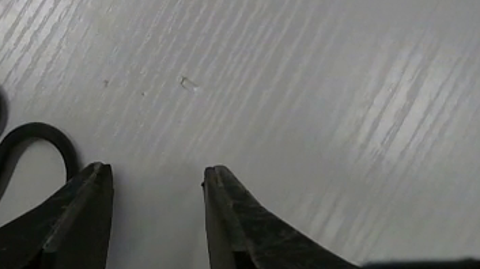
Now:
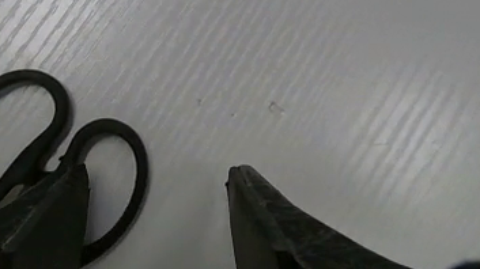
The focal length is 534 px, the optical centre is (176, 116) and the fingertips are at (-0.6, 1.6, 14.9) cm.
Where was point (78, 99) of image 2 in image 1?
[9, 99]
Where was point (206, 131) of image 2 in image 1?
[116, 112]
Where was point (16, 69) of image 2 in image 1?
out of view
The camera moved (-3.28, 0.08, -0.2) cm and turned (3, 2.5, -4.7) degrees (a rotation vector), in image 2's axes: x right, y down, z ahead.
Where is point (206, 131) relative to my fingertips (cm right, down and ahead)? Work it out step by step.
In image 1: (116, 112)
Lens distortion: small
Corrected for the turn = (116, 112) rotated by (-3, -2.5, 4.7) degrees = (92, 134)
Disparity in x = 92 - 206 = -114 px
Pixels from centre = 92 - 176 = -84 px
Depth = (focal length * move right - pixels from centre * move ahead) / disparity = (534 * (-3.28) - (-84) * (-0.2)) / (-114) = (-1751.52 - 16.8) / (-114) = -1768.32 / (-114) = 15.5 cm
Right of the camera = (x - centre x) * depth / focal length = (206 - 176) * 15.5 / 534 = 0.9 cm
Down from the camera = (y - centre y) * depth / focal length = (131 - 116) * 15.5 / 534 = 0.4 cm
Offset = (right, down, depth) - fingertips = (0.9, 0.4, 15.5) - (-0.6, 1.6, 14.9) = (1.5, -1.2, 0.6) cm
Between the fingers? maybe
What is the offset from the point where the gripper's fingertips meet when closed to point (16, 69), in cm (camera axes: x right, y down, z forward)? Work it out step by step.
In image 1: out of view, so can't triangulate
Depth by eye: about 15.5 cm
Right of the camera = (x - centre x) * depth / focal length = (16 - 176) * 15.5 / 534 = -4.6 cm
Down from the camera = (y - centre y) * depth / focal length = (69 - 116) * 15.5 / 534 = -1.4 cm
Offset = (right, down, depth) - fingertips = (-4.6, -1.4, 15.5) - (-0.6, 1.6, 14.9) = (-4.0, -3.0, 0.6) cm
Between the fingers? no
